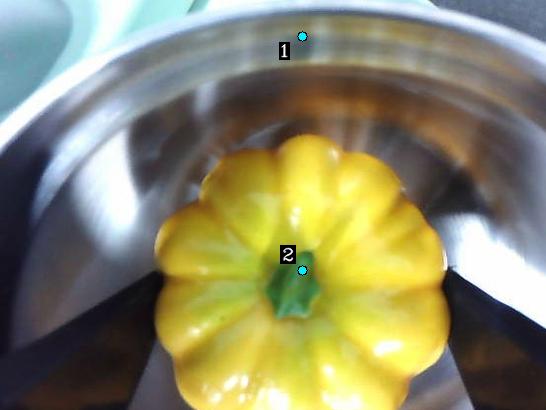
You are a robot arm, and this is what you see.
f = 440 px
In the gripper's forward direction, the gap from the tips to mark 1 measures 2 centimetres.
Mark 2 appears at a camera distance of 10 centimetres.
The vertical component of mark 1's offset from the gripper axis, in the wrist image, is 6 centimetres up.
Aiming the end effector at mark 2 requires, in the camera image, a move up.
